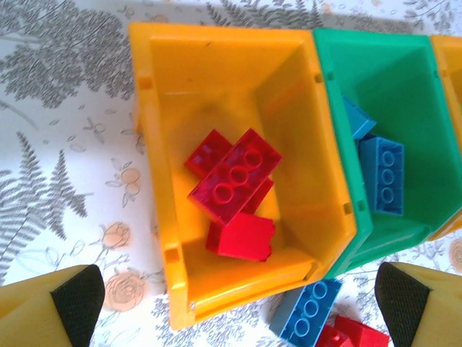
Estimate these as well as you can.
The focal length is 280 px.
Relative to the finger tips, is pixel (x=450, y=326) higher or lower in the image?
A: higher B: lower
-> B
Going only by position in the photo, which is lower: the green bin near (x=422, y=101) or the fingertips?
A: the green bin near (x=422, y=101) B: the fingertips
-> B
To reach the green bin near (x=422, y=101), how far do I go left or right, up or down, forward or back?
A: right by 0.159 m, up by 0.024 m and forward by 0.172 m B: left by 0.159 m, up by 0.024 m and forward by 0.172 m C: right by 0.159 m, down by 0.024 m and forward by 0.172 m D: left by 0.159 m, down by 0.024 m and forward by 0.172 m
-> A
